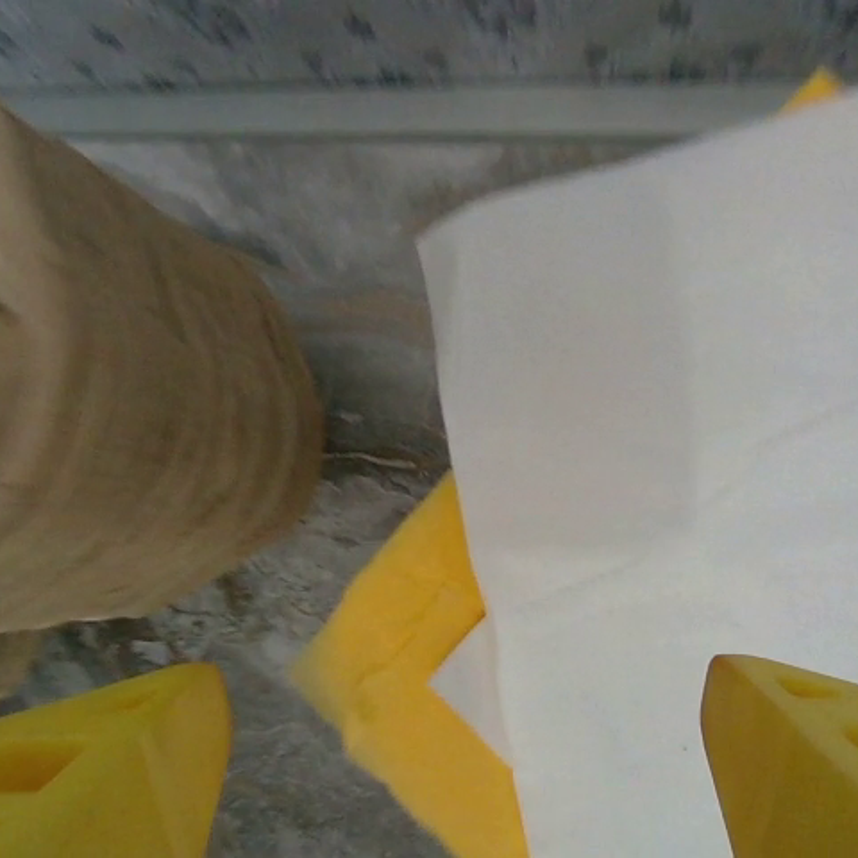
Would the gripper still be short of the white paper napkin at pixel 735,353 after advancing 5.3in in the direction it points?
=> no
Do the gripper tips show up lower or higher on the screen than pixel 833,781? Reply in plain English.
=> The gripper tips are higher in the photo.
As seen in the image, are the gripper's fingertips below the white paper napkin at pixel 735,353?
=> Yes.
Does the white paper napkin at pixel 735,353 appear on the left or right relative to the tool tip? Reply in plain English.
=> The side of the gripper that the white paper napkin at pixel 735,353 is on is the right.
